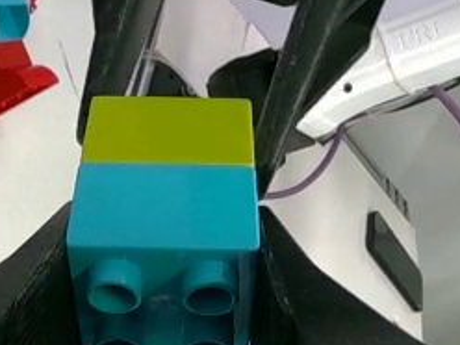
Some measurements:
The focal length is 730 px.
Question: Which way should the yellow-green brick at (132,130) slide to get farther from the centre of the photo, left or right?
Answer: left

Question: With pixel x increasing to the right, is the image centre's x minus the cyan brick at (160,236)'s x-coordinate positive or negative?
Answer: positive

